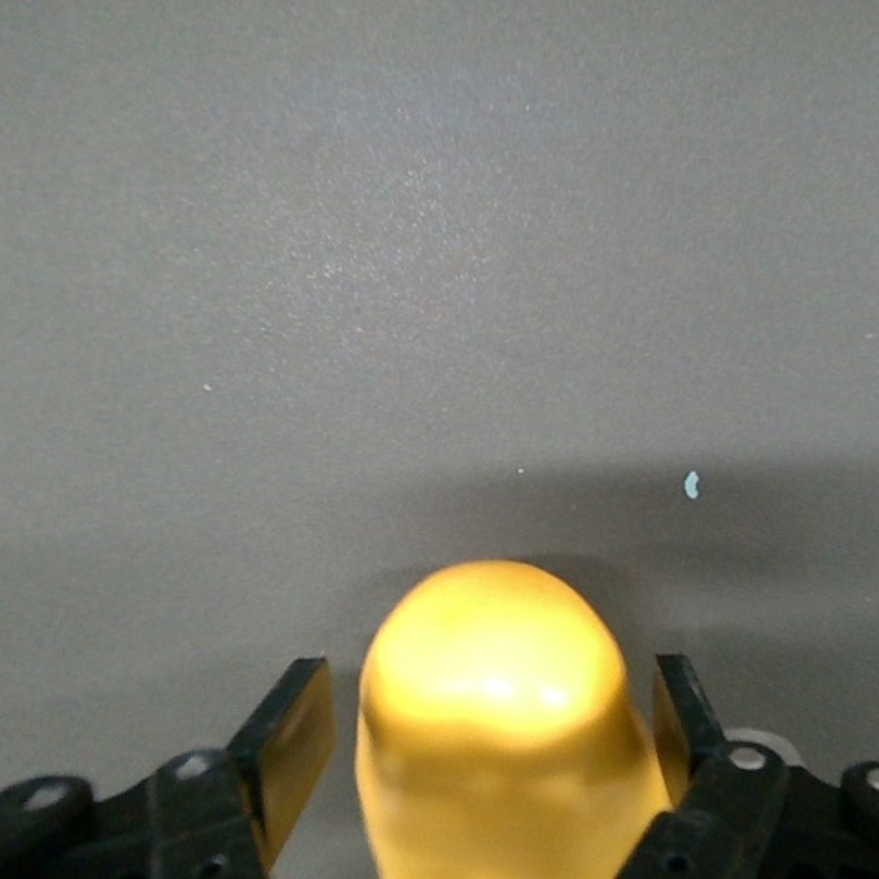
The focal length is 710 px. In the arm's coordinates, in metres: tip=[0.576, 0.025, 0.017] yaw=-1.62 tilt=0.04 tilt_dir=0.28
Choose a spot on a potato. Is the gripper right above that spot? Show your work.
Potato: pixel (499, 696)
Spot straight below the gripper: (494, 715)
Offset right in the image ≈ 0.005 m
Offset up in the image ≈ 0.020 m
Image right, in the arm's axes = (cos(yaw), sin(yaw)) = (cos(-1.62), sin(-1.62)) = (-0.049, -0.999)
Image up, in the arm's axes = (-sin(yaw), cos(yaw)) = (0.999, -0.049)
Move = offset right × image right + offset up × image up = 0.005 × (-0.049, -0.999) + 0.020 × (0.999, -0.049) = (0.020, -0.006) m
Target = tip + move = (0.576, 0.025) + (0.020, -0.006) = (0.596, 0.019) m
Distance to move = √(0.020² + (-0.006)²) = 0.021 m
Lined up (within 0.02 m)? 0.021 ≥ 0.02, so no
